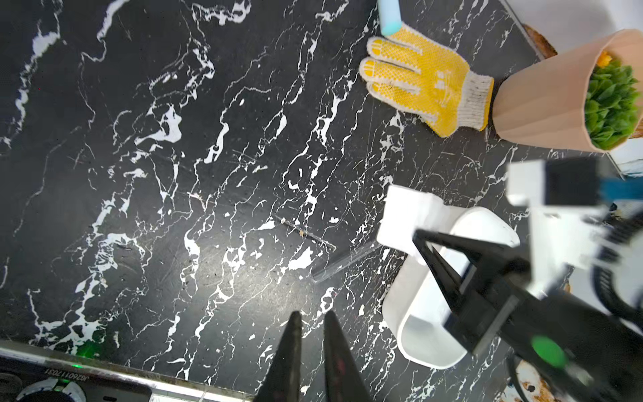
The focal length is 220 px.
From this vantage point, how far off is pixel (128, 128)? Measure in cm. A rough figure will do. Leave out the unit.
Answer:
25
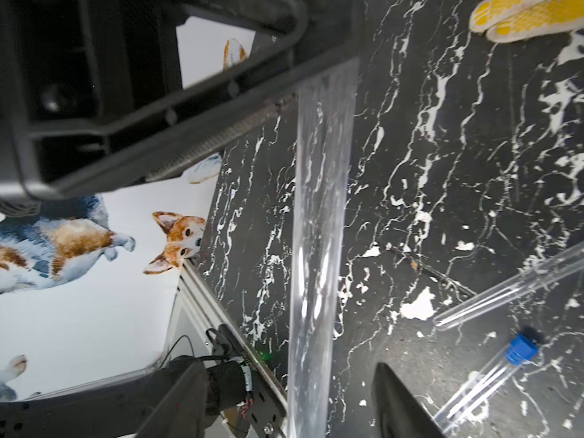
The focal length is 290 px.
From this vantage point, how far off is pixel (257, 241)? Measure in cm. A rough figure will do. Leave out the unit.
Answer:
51
